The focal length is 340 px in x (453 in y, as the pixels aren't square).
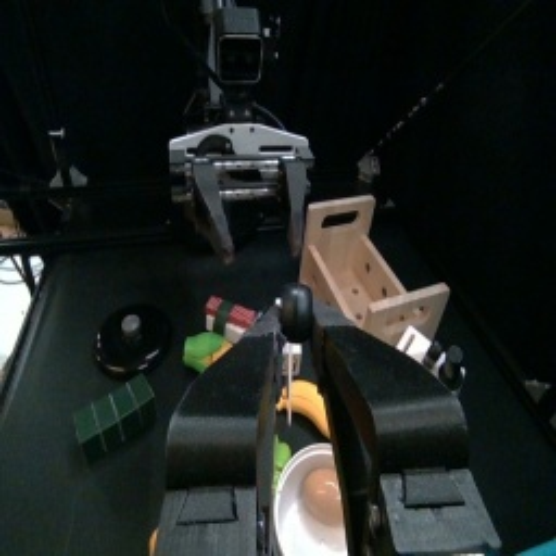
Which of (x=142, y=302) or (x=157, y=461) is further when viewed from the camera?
(x=142, y=302)

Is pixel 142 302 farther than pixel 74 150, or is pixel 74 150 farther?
pixel 74 150

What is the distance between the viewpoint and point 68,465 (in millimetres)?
414

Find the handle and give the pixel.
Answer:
[289, 318]

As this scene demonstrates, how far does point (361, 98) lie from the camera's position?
82.6cm

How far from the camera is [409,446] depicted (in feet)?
0.232

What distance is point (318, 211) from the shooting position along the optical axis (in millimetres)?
573

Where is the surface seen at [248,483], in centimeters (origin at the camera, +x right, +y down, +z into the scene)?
(-0.7, 3.3, 7.1)

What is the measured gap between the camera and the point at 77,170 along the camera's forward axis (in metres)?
0.770

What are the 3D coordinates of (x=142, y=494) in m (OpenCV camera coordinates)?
(-0.163, 0.194, 0.402)

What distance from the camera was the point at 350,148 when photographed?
88.5cm

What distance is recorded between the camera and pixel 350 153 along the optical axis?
2.926 ft

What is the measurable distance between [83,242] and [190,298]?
0.249m

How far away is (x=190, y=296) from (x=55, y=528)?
0.324 m

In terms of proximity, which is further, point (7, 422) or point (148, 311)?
point (148, 311)

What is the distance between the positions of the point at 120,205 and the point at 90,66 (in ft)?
0.726

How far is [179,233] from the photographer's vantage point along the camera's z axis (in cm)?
72.5

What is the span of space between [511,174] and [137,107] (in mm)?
727
